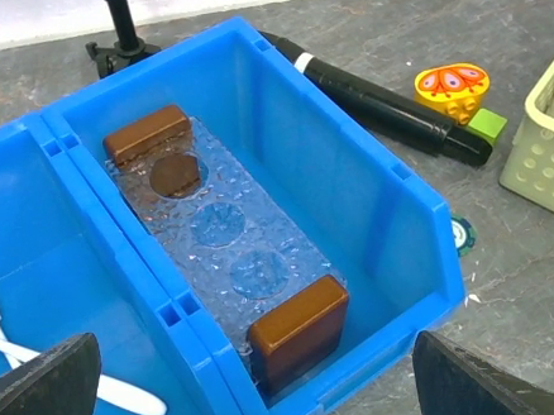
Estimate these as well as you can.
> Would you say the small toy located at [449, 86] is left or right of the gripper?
right
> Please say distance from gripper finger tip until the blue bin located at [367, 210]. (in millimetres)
about 217 millimetres
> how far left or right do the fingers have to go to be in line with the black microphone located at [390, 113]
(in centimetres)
right: 10.7 centimetres
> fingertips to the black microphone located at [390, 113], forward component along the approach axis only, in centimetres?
about 30.5 centimetres
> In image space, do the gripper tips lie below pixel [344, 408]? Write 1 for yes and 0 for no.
0
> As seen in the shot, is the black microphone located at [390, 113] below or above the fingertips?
above
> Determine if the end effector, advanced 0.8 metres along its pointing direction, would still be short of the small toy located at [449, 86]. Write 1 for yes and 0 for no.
0
